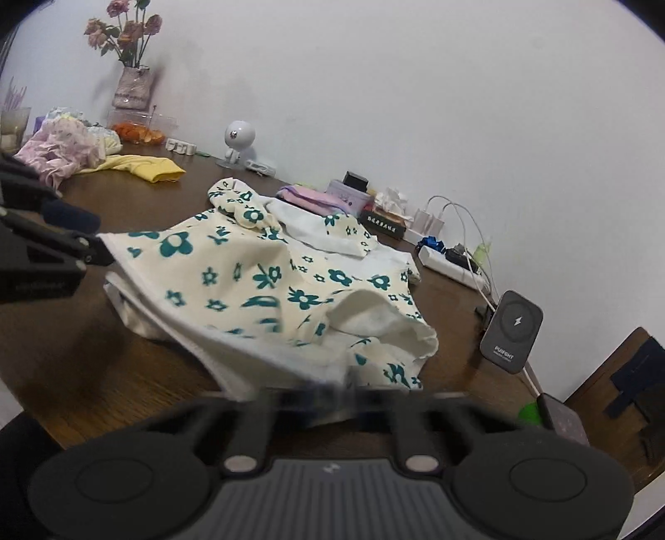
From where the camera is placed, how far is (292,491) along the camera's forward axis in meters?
0.047

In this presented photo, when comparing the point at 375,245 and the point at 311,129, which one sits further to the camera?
the point at 311,129

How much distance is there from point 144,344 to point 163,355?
0.017 m

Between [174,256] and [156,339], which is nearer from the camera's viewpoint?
[174,256]

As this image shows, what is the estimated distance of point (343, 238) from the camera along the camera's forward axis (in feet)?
1.601

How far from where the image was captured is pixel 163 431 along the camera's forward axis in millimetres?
66

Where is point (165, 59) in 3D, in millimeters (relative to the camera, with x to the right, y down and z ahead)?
(-588, -824, 695)

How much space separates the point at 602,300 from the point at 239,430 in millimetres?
1089

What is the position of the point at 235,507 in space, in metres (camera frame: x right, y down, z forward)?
(-0.017, 0.035, 0.042)

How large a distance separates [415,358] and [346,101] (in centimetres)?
72.6

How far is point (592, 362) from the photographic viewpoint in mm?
801

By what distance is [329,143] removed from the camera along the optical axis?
74.9cm

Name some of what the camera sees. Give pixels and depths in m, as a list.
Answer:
- table (75, 357): 0.143 m

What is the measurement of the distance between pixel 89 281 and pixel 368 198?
647 mm

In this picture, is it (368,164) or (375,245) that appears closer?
(375,245)

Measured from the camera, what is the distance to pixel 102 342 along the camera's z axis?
165 mm

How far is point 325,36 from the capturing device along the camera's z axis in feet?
2.026

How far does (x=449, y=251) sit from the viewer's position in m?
0.625
